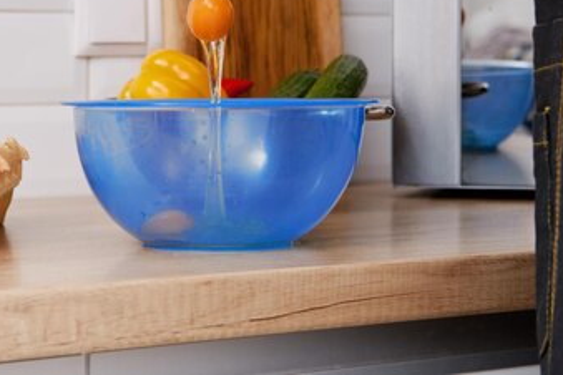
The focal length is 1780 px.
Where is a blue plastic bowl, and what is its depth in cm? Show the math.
Position in the image: (225, 173)
Edge pixels: (85, 170), (354, 163)
Span in the image = sqrt((354 - 85)^2 + (170 - 163)^2) = 269 px
Real span ≈ 20.6 cm
Depth = focal length * real span / span in the image = 1780 * 20.6 / 269 = 136.3 cm
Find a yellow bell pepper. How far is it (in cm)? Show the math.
Position in the image: (168, 77)
Edge pixels: (123, 87), (208, 73)
Span in the image = sqrt((208 - 123)^2 + (87 - 73)^2) = 86 px
Real span ≈ 7.9 cm
Depth = focal length * real span / span in the image = 1780 * 7.9 / 86 = 163.5 cm
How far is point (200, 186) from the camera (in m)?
1.354
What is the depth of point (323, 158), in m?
1.373
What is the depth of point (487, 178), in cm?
170.8
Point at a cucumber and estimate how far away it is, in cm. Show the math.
Position in the image: (341, 78)
Edge pixels: (306, 97), (366, 67)
Span in the image = sqrt((366 - 306)^2 + (97 - 67)^2) = 67 px
Real span ≈ 6.3 cm
Depth = focal length * real span / span in the image = 1780 * 6.3 / 67 = 167.4 cm
